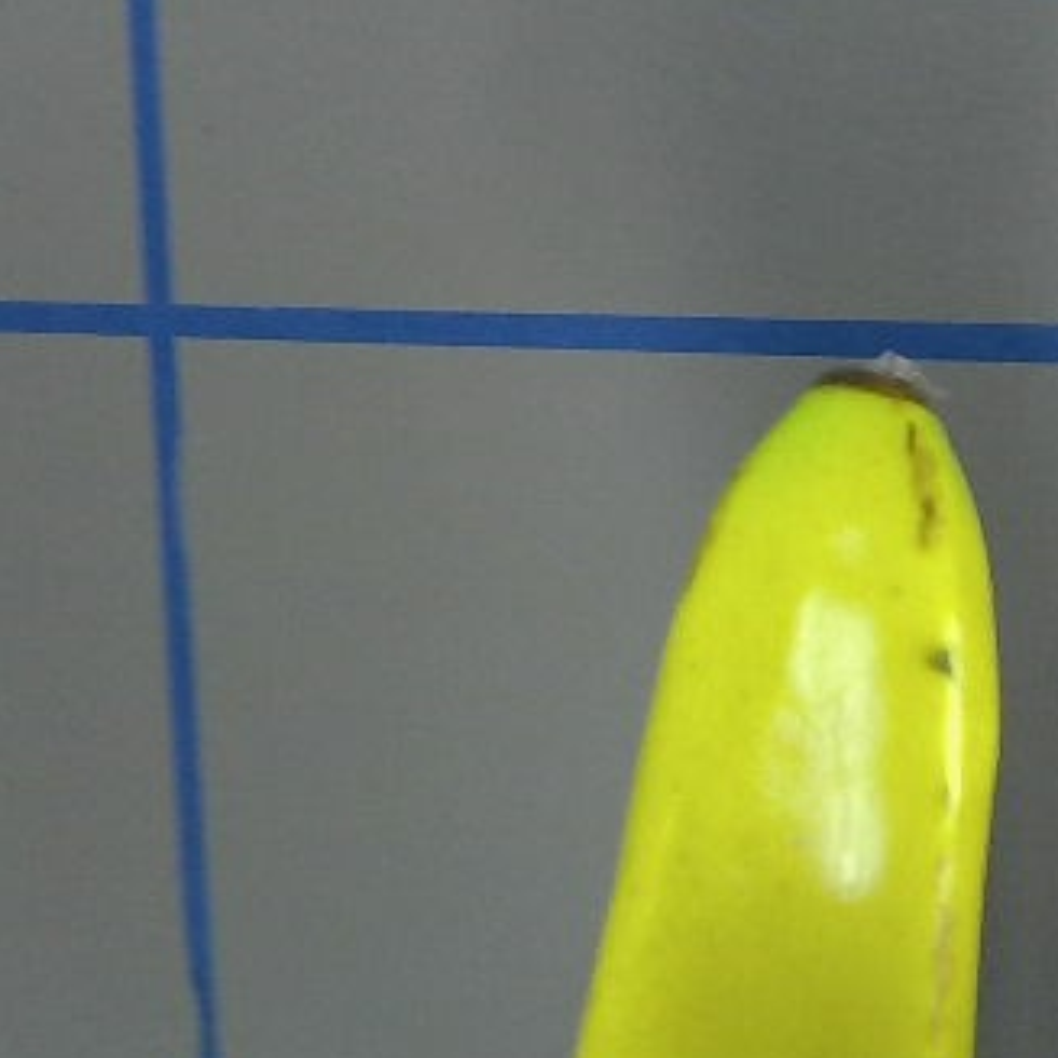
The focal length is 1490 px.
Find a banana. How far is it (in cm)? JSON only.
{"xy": [778, 1036], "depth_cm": 14.8}
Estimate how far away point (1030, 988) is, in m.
0.41
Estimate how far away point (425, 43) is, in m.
0.42
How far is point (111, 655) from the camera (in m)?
0.49
